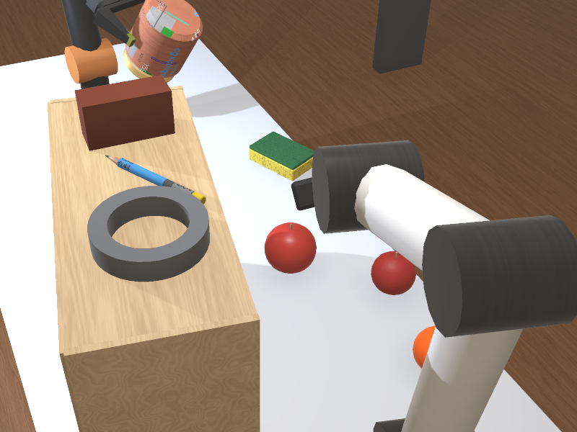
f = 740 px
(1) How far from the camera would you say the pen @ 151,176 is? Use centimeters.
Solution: 76.5 cm.
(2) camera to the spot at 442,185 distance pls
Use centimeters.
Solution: 251.6 cm.
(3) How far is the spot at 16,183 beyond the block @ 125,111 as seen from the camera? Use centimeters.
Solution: 44.3 cm.
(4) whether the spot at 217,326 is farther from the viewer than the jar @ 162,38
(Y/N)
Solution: N.
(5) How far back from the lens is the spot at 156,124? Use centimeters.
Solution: 83.0 cm.
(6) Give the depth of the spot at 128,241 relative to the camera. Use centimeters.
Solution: 69.9 cm.
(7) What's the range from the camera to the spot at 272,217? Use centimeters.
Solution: 119.4 cm.
